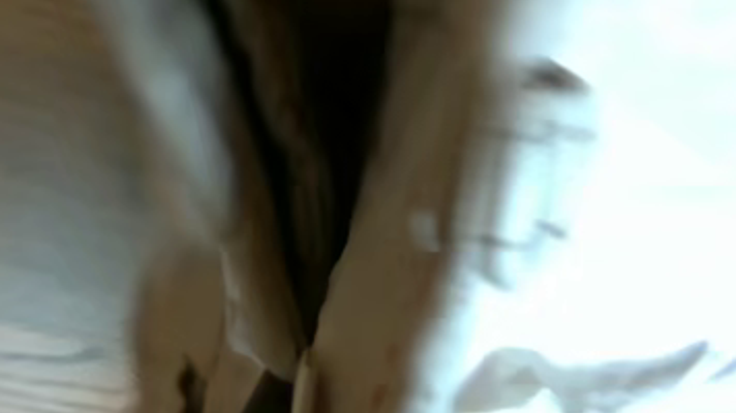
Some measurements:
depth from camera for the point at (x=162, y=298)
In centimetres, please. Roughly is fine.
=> 30
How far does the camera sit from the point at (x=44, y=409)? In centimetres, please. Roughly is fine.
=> 30
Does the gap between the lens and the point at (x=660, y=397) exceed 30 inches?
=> no
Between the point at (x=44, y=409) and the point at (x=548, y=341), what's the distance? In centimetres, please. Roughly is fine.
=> 25
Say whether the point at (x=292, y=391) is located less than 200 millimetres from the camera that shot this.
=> yes
